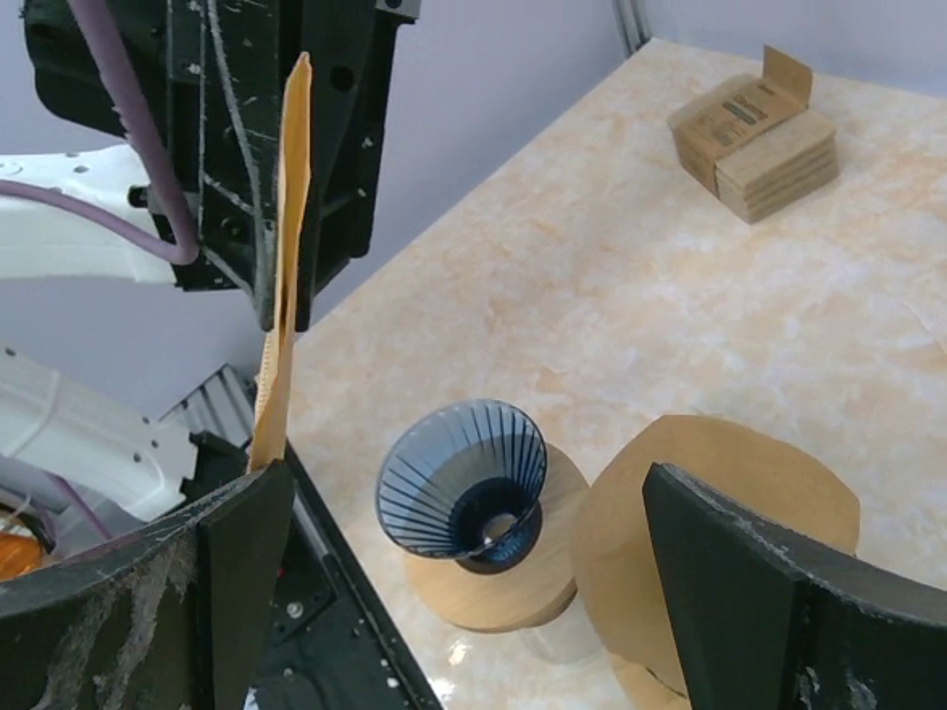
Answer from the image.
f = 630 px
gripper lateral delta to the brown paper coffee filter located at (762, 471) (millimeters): 110 to the right
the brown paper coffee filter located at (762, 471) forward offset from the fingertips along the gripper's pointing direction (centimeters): 5
